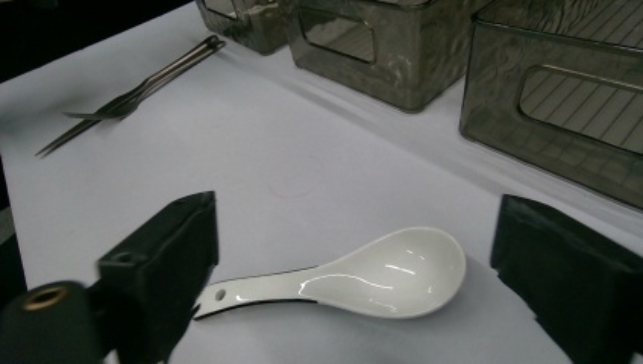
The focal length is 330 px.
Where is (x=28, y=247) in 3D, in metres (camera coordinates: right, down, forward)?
(-0.209, 0.047, 0.233)

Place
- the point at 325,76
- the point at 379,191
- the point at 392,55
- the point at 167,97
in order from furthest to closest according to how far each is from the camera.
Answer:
the point at 167,97 → the point at 325,76 → the point at 392,55 → the point at 379,191

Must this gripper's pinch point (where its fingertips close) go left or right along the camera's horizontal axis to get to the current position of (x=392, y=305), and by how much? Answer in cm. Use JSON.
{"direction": "right", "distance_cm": 2.2}

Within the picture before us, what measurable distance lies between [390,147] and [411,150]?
0.047ft

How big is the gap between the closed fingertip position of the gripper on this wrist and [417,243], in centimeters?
5.9

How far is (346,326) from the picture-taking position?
14.9 cm

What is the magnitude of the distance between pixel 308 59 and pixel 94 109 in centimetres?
24.3

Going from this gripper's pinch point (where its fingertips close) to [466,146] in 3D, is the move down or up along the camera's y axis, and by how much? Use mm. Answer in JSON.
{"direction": "up", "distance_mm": 29}

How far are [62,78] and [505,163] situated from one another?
531mm

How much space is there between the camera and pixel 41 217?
25.3cm

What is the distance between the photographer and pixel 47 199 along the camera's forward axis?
267mm

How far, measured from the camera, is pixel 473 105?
0.649 ft

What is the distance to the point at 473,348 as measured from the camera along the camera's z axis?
0.13m

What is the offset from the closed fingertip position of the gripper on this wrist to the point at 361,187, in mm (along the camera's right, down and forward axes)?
(16, -3, 90)

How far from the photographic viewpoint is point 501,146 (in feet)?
0.65

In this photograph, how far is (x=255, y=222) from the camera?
20.3 cm

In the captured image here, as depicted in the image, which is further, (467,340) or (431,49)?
(431,49)

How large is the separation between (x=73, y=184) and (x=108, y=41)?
33.3cm

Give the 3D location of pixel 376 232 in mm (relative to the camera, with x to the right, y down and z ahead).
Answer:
(30, 28, 178)

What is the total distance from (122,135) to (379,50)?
0.25m

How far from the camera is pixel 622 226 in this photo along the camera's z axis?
151 millimetres

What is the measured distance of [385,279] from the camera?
15.5 cm

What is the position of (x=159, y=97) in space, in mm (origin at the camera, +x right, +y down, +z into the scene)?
(-168, -88, 343)

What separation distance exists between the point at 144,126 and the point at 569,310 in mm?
336

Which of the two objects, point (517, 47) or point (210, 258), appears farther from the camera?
point (517, 47)

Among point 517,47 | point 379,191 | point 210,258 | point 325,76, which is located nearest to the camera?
point 210,258

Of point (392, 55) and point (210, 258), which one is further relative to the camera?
point (392, 55)
